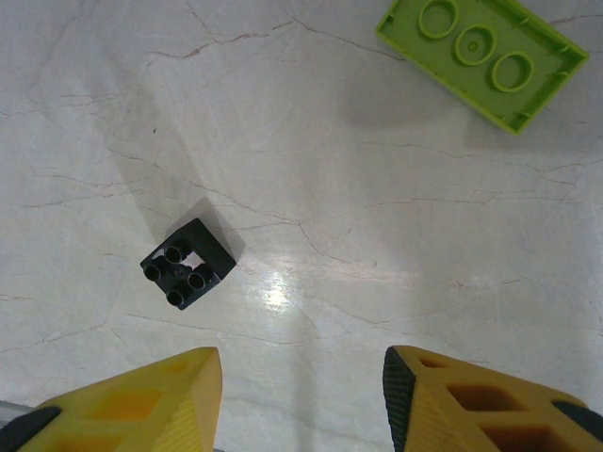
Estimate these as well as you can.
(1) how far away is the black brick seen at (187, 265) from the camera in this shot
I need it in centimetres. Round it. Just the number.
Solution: 18
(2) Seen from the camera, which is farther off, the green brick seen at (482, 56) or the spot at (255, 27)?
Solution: spot at (255, 27)
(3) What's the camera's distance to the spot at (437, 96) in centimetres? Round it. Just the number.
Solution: 15
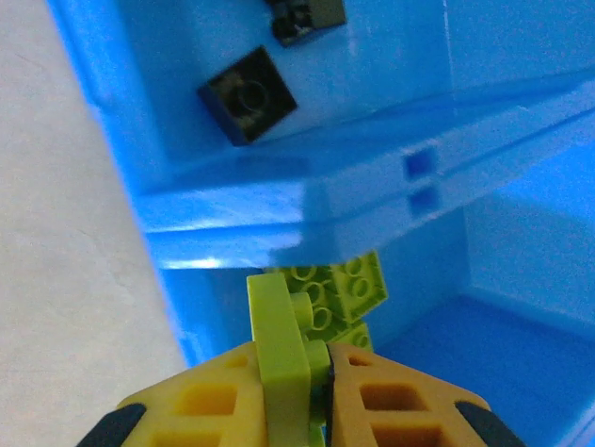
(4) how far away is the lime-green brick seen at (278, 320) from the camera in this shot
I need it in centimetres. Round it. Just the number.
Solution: 8
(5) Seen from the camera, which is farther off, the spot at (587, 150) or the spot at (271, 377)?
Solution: spot at (587, 150)
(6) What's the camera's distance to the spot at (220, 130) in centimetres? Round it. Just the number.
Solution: 18
